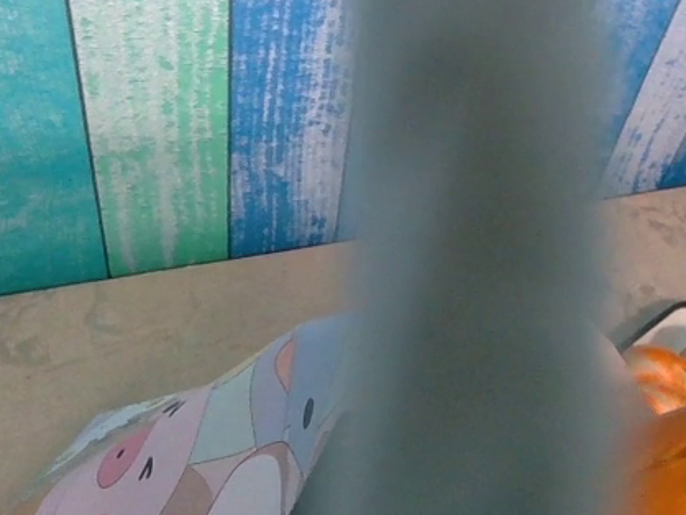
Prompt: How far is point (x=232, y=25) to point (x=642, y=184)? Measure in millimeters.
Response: About 483 mm

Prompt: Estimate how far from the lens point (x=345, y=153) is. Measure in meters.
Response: About 0.509 m

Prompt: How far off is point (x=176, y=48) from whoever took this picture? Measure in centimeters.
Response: About 40.6 cm

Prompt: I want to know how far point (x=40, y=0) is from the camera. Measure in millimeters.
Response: About 361 mm

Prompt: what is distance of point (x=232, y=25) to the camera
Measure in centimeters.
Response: About 40.9 cm

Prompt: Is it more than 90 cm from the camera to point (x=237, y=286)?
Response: No

